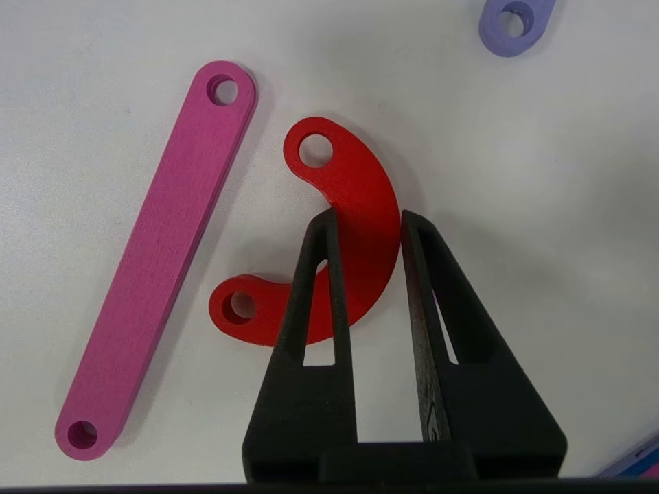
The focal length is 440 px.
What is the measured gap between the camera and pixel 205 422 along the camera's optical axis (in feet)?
0.467

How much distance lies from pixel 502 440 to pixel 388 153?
0.090 metres

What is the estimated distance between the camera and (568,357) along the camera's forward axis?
0.457ft

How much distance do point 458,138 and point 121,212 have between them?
0.106 meters

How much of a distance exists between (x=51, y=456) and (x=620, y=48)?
0.220 m

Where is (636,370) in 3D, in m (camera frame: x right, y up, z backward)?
(0.099, -0.040, -0.139)

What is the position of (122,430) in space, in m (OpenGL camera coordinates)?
(-0.065, -0.058, -0.140)

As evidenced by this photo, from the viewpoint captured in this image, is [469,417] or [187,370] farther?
[187,370]

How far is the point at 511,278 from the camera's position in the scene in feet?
0.450

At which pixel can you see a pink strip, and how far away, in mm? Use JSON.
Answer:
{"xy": [162, 254], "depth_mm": 131}

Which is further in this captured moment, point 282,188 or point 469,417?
point 282,188

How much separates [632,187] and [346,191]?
9.1cm

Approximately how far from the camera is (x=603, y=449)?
0.142 metres

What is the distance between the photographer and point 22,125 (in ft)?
0.443

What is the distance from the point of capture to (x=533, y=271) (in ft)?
0.450

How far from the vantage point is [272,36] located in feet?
0.435

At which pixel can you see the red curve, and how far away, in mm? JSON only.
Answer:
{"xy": [354, 206], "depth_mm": 122}

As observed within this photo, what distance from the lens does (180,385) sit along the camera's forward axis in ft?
0.464
